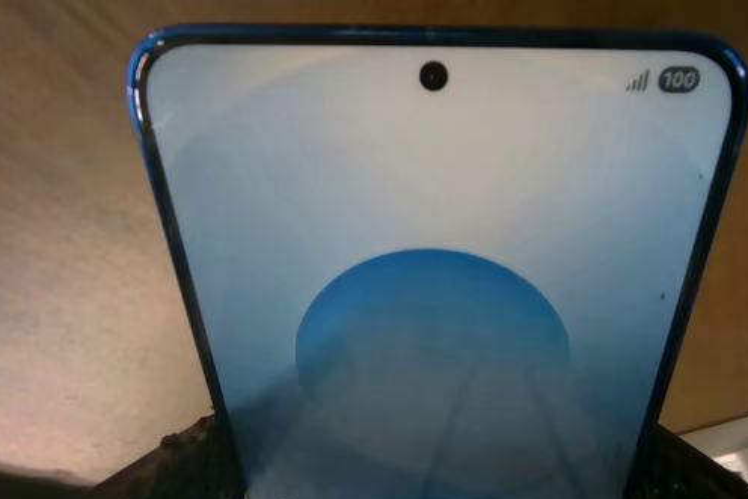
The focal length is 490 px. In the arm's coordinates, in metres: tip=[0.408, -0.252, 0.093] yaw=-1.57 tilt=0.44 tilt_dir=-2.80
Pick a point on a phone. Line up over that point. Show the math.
Phone: at (441, 187)
Where the gripper would land: (439, 445)
Offset right in the image ≈ 0.002 m
Offset up in the image ≈ 0.052 m
Image right, in the arm's axes = (cos(yaw), sin(yaw)) = (cos(-1.57), sin(-1.57)) = (0.001, -1.000)
Image up, in the arm's axes = (-sin(yaw), cos(yaw)) = (1.000, 0.001)
Move = offset right * image right + offset up * image up = 0.002 * (0.001, -1.000) + 0.052 * (1.000, 0.001) = (0.052, -0.002) m
Target = tip + move = (0.408, -0.252) + (0.052, -0.002) = (0.460, -0.254) m
Length of the move = sqrt(0.052^2 + (-0.002)^2) = 0.052 m
Lined up before moving (within 0.02 m)? 0.052 >= 0.02, so no
